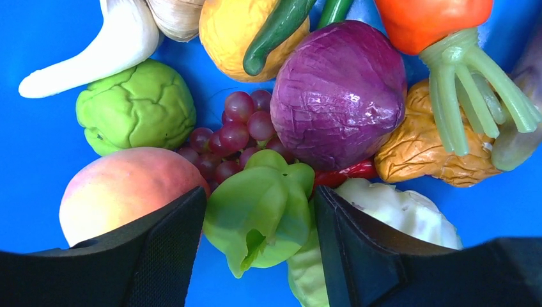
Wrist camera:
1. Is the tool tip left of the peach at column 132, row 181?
No
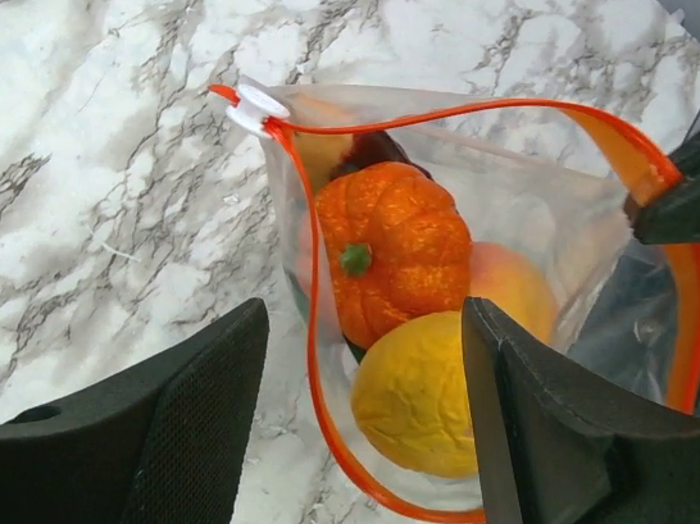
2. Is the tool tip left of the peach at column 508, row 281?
Yes
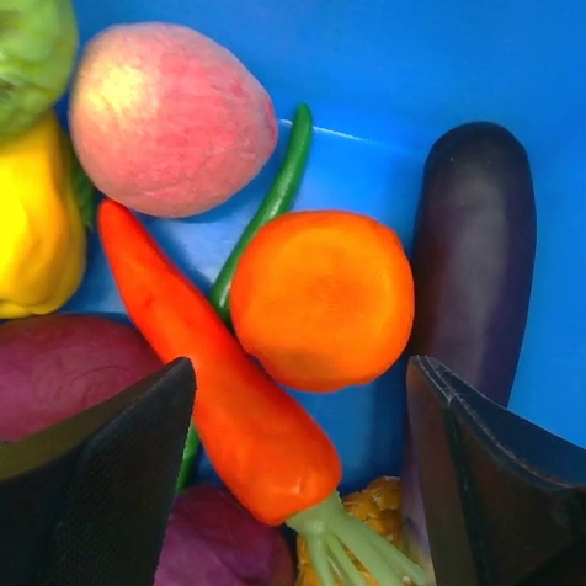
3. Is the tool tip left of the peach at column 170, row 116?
No
